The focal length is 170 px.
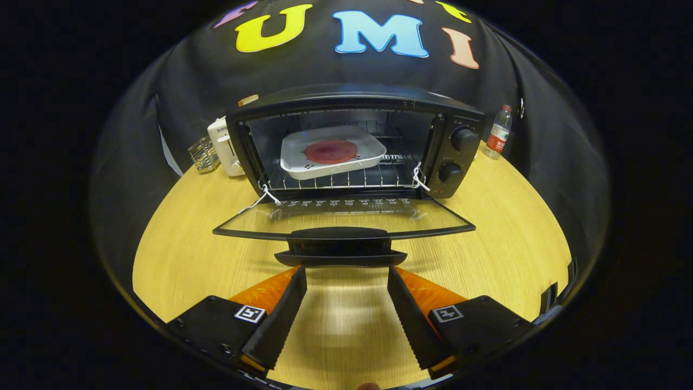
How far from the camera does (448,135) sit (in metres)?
0.162

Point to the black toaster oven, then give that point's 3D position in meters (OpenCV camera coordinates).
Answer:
(354, 97), at (0.003, -0.099, 0.128)

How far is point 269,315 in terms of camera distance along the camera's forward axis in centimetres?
6.3

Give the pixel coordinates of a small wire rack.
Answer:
(203, 154)

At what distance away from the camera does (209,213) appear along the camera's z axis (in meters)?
0.229

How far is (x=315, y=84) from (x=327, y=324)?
0.696m

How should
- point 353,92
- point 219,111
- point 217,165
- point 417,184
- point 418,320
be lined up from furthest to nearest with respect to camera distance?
point 219,111 > point 217,165 > point 417,184 > point 353,92 > point 418,320

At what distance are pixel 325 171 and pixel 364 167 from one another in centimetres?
5.3

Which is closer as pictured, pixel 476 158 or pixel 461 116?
pixel 461 116

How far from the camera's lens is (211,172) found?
316 mm

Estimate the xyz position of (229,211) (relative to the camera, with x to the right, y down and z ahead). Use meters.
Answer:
(-0.202, 0.027, 0.236)

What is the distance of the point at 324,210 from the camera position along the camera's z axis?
236 mm

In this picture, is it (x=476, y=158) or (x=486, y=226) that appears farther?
(x=476, y=158)

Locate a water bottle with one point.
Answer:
(498, 132)

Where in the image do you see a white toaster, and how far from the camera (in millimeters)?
(224, 146), 233 millimeters

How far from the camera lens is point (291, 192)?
0.756 ft

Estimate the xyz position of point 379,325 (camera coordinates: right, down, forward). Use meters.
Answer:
(0.029, 0.153, 0.131)

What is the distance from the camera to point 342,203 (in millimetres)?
233

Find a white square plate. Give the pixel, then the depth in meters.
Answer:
[331, 151], 0.254 meters

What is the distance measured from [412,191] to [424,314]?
0.631 ft

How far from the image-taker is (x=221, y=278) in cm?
15.1

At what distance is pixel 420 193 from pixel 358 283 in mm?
158
